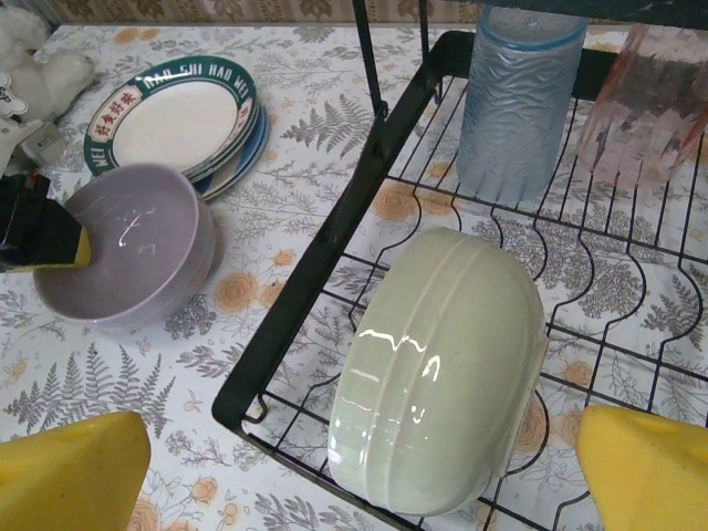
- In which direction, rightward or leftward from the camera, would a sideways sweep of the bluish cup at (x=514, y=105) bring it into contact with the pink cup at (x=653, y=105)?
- rightward
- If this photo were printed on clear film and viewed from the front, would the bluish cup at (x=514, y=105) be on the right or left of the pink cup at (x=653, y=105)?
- left
